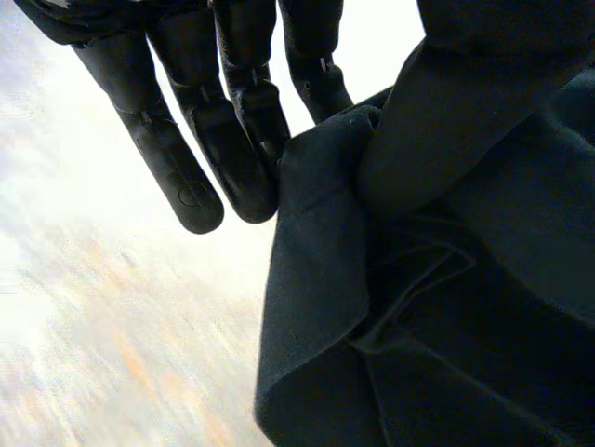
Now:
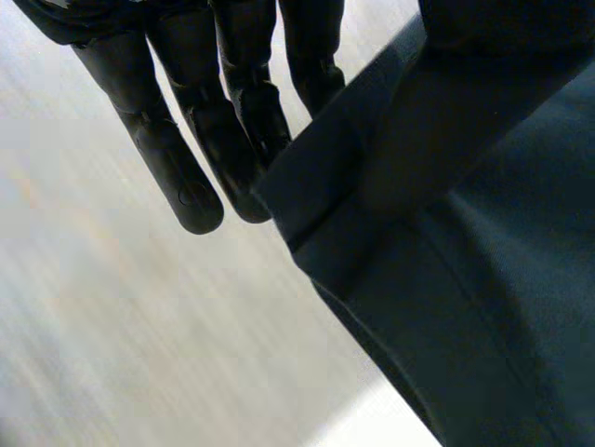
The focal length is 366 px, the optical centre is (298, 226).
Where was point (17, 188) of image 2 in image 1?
[112, 349]
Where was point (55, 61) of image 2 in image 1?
[149, 225]
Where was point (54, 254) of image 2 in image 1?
[143, 419]
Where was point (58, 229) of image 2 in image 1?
[147, 389]
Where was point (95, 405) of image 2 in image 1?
out of view
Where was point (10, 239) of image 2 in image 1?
[103, 405]
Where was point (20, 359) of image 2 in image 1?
out of view
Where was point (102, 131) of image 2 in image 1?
[189, 282]
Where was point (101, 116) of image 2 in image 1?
[188, 268]
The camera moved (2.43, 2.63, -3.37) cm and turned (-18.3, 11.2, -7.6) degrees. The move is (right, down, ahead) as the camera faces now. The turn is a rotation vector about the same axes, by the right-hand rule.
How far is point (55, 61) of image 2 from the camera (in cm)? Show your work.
Match in image 1: (149, 225)
Lens distortion: small
With the camera's turn undone = (149, 225) rotated by (18.3, -11.2, 7.6) degrees = (53, 67)
Parallax in y = 67 - 61 = 6 px, too small to triangulate
Depth by eye ≈ 56.4 cm
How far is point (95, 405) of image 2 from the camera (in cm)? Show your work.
Match in image 1: out of view, so can't triangulate
Depth by eye ≈ 53.2 cm
